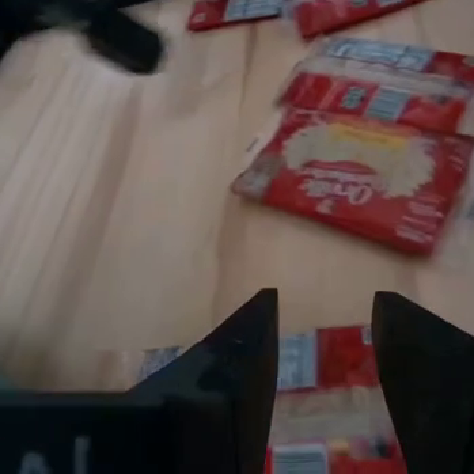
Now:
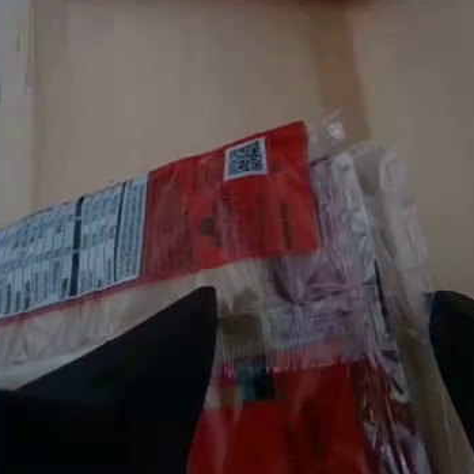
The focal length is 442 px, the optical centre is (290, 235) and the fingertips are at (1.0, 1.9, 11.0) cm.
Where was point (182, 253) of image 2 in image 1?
[343, 376]
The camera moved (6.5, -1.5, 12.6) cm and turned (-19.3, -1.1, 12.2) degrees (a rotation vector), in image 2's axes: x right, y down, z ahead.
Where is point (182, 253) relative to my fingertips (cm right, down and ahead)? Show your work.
Match in image 1: (343, 376)
Lens distortion: small
Corrected for the turn = (343, 376) rotated by (19.3, 1.1, -12.2) degrees = (361, 209)
Disparity in x = 361 - 182 = 179 px
Pixels from centre = 361 - 290 = 71 px
Depth = (focal length × move right - pixels from centre × move ahead) / disparity = (442 × 6.5 - 71 × 12.6) / 179 = (2873 - 894.6) / 179 = 1978.4 / 179 = 11.1 cm
Right of the camera = (x - centre x) × depth / focal length = (182 - 290) × 11.1 / 442 = -2.7 cm
Down from the camera = (y - centre y) × depth / focal length = (253 - 235) × 11.1 / 442 = 0.5 cm
Offset = (right, down, depth) - fingertips = (-2.7, 0.5, 11.1) - (1.0, 1.9, 11.0) = (-3.7, -1.4, 0.1) cm
Between the fingers? maybe
